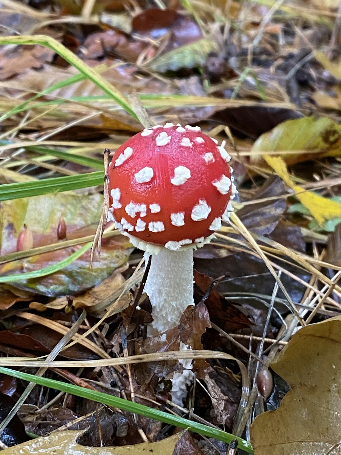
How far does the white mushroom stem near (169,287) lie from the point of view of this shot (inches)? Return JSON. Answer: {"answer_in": 8.4}
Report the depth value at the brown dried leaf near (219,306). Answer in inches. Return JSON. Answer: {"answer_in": 8.8}
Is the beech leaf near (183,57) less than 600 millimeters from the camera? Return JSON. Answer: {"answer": true}
